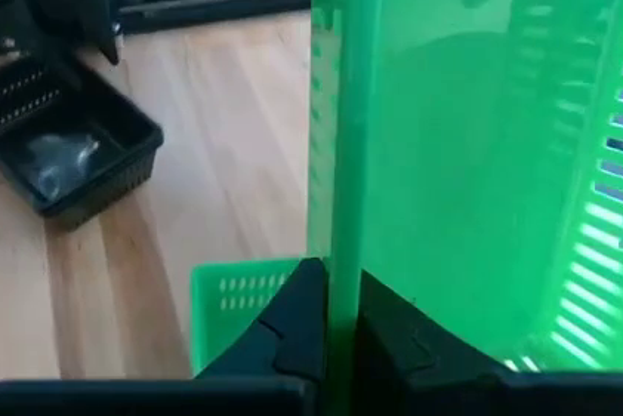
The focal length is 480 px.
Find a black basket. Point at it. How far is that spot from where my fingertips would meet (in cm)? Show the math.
Where the fingertips would meet: at (329, 279), depth: about 10.9 cm
Black basket: at (70, 141), depth: about 45.6 cm
Ahead = object depth - fingertip depth = 45.6 - 10.9 = 34.7 cm
Right of the fingertips: about -21.3 cm
Down from the fingertips: about -7.2 cm
Straight-line distance = sqrt(ahead^2 + right^2 + down^2) = sqrt(34.7^2 + (-21.3)^2 + (-7.2)^2) = 41.3 cm
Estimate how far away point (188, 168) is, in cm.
45.3
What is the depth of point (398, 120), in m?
0.20
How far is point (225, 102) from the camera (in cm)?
50.7
